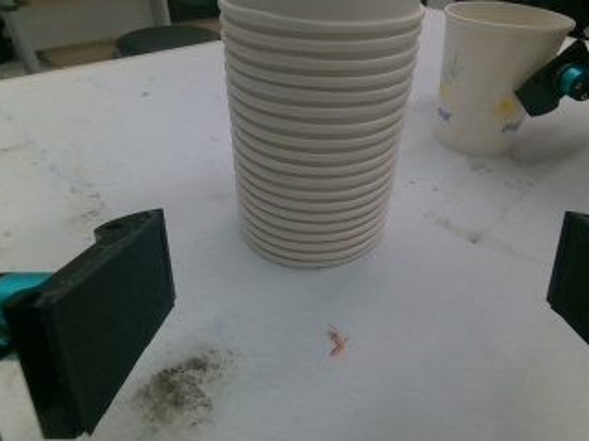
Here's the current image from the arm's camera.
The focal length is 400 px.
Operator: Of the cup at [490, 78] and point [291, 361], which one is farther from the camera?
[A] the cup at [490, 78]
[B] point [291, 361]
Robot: [A] the cup at [490, 78]
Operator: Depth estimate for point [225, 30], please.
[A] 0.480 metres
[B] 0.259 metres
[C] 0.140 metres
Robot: [C] 0.140 metres
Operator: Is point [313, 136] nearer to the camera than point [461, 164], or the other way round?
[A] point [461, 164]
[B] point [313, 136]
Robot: [B] point [313, 136]
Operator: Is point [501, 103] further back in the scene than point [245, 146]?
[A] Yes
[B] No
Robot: [A] Yes
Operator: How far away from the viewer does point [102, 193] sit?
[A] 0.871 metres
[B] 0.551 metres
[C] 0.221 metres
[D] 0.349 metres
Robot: [C] 0.221 metres
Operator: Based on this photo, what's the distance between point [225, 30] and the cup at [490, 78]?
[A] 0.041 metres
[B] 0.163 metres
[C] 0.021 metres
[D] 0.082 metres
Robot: [B] 0.163 metres
